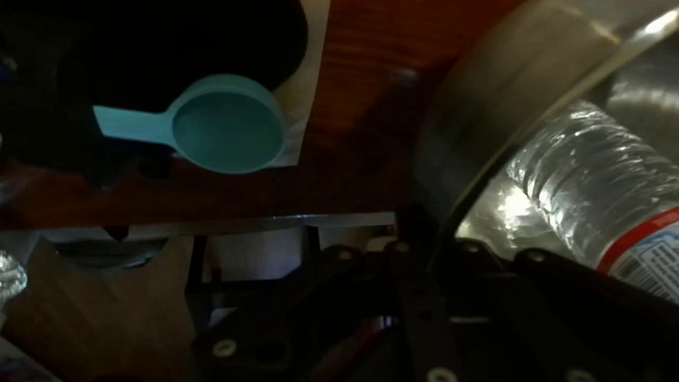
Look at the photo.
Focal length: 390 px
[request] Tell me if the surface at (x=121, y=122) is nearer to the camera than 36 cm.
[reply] Yes
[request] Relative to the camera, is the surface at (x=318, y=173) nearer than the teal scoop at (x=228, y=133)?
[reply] No
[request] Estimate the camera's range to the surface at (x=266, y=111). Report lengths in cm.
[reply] ~24 cm
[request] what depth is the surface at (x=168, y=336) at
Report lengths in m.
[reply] ~2.50 m
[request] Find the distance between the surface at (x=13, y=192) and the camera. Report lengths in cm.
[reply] ~31 cm
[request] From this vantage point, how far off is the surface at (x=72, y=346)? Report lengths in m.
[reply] ~2.42 m
